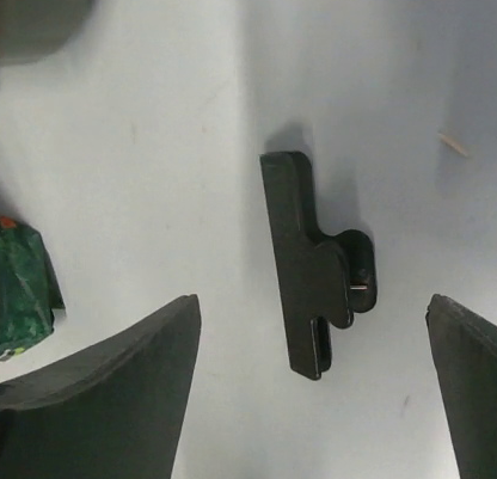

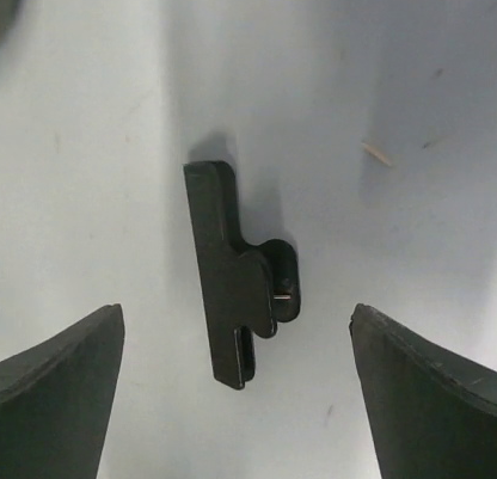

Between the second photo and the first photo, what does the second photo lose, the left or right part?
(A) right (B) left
(B)

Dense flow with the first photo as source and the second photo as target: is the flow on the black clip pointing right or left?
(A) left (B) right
(A)

